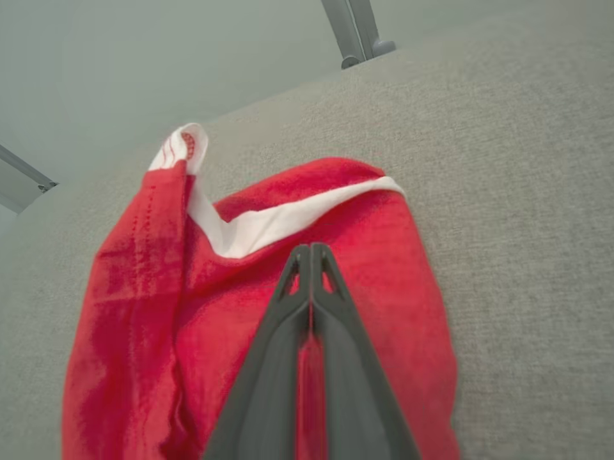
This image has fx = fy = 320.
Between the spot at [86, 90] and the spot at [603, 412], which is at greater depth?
The more distant is the spot at [86, 90].
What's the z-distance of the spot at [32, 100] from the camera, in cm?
Maybe 71.2 cm.
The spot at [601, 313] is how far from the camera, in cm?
It's about 11.7 cm away.
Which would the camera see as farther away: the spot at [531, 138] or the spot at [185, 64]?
The spot at [185, 64] lies farther out.
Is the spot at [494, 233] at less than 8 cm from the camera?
No
